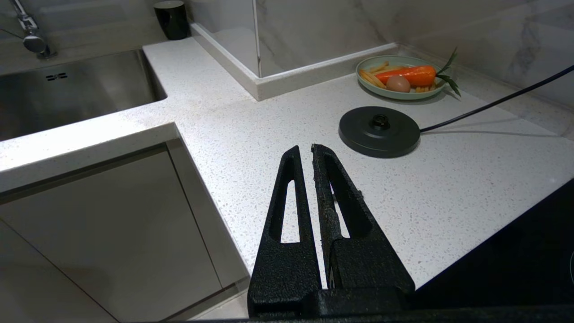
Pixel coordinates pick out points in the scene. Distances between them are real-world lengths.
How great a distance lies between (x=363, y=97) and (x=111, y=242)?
67.2 centimetres

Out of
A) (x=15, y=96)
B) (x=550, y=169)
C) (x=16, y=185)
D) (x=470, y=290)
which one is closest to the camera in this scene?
(x=470, y=290)

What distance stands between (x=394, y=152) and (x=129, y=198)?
0.559m

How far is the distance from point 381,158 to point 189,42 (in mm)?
716

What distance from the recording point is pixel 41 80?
0.815 metres

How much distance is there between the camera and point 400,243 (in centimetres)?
35.3

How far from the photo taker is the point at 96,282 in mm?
737

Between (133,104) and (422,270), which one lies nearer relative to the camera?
(422,270)

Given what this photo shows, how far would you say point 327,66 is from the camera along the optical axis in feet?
2.165

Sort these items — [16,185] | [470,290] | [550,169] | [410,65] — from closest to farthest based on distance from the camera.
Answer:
[470,290]
[550,169]
[16,185]
[410,65]

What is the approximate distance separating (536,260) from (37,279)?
36.01 inches

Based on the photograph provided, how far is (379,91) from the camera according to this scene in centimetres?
60.1

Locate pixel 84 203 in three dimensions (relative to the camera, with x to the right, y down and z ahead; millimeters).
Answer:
(-416, 81, 592)

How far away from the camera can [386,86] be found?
1.994 feet

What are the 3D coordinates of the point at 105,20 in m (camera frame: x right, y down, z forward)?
(-0.564, -0.447, 0.888)

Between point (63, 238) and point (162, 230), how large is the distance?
203mm

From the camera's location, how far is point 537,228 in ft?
1.193

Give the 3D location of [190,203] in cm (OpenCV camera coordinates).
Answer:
(-24.6, 10.0, 73.7)

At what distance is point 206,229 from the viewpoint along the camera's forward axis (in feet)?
2.709

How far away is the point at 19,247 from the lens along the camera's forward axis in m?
0.579

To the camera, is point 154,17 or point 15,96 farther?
point 154,17

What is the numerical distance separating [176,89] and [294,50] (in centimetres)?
28.5

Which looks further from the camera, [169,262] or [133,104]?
[133,104]
